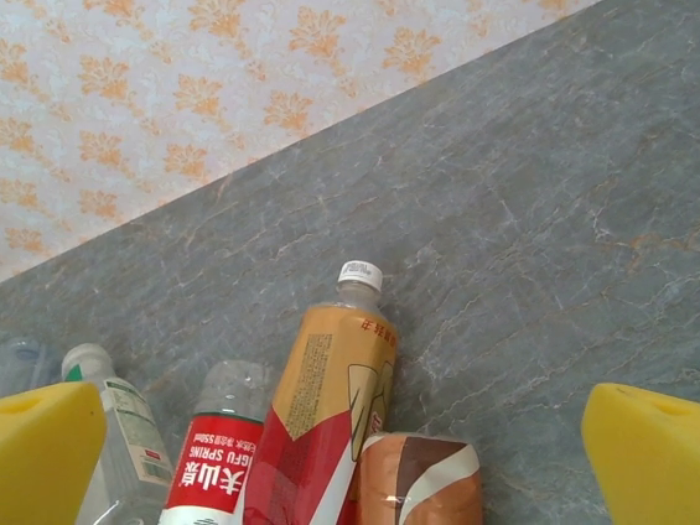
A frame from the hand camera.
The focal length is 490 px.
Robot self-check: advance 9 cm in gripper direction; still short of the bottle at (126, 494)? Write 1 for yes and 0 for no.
1
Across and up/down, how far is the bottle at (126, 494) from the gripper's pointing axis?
left 0.132 m, down 0.206 m
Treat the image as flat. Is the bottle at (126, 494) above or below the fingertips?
below
